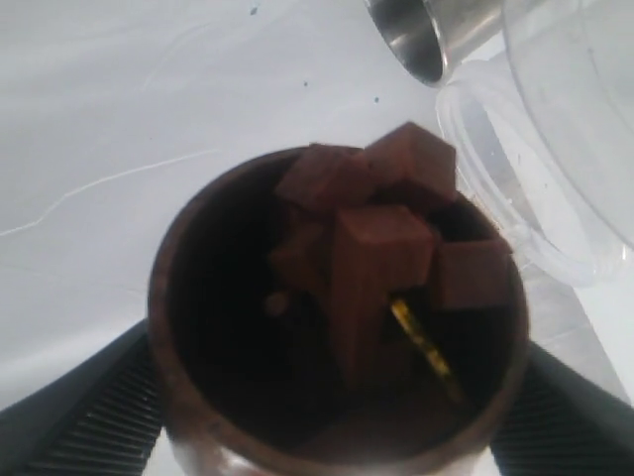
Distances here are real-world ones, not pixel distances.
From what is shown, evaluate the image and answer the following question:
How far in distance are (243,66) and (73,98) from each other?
18.5 centimetres

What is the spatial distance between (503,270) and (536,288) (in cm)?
67.1

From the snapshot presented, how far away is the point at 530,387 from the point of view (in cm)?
9.1

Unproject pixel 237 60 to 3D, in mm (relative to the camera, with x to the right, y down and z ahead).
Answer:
(-86, -171, 540)

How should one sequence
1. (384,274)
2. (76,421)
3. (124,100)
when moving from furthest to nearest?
1. (124,100)
2. (384,274)
3. (76,421)

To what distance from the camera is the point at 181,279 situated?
10.4cm

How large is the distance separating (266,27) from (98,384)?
1.667ft

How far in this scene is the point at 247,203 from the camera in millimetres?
117

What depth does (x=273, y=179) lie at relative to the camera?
11.9 cm

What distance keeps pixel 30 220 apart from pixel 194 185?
18.7cm

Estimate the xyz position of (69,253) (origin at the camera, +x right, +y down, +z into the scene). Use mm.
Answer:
(-288, 44, 577)

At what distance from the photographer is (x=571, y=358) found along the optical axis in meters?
0.761

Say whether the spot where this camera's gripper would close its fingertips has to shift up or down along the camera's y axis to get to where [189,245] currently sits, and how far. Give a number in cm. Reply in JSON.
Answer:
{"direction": "up", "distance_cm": 2.6}

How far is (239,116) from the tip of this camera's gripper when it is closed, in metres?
0.471

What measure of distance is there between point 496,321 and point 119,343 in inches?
3.08

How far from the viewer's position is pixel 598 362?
0.774 metres

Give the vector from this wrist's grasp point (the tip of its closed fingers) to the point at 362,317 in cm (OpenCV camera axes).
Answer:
(0.8, -1.1, -2.2)

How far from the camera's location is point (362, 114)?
58.2cm

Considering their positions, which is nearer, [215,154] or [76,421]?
[76,421]

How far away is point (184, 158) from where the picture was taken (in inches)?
22.25

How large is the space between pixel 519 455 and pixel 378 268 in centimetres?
4.6

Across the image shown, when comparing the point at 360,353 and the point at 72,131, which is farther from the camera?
the point at 72,131

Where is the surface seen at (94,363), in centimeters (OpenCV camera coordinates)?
(-4.1, 2.7, 9.2)

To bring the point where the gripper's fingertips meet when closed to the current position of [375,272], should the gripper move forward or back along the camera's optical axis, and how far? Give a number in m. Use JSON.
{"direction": "back", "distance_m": 0.024}

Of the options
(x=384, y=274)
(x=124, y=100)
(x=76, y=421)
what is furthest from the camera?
(x=124, y=100)

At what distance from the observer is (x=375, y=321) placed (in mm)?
99

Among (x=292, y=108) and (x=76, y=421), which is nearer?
(x=76, y=421)
